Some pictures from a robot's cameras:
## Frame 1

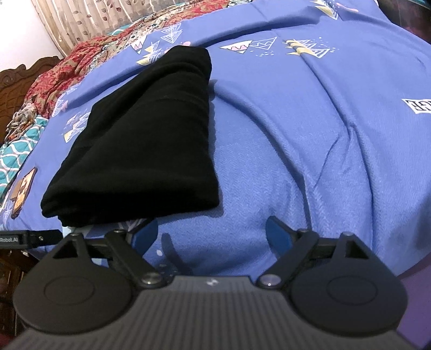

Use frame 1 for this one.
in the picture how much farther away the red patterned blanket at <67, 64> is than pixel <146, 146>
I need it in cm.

61 centimeters.

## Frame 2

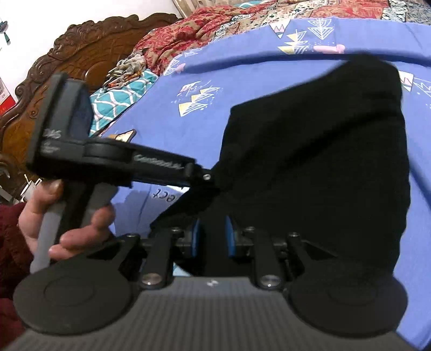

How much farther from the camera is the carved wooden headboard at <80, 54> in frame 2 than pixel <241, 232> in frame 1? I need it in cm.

68 centimeters.

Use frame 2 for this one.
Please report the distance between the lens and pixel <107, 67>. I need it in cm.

95 centimeters.

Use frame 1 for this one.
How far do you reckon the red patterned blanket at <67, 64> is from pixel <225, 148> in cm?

113 centimeters.

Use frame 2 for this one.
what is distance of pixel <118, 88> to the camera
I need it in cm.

76 centimeters.

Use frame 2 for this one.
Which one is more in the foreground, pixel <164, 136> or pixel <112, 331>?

Pixel <112, 331>.

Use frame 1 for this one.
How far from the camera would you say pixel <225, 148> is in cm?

19 centimeters.

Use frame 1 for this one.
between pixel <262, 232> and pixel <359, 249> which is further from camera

Pixel <262, 232>.

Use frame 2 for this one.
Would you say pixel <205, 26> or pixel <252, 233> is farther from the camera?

Pixel <205, 26>.

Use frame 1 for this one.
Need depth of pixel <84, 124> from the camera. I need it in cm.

44 centimeters.

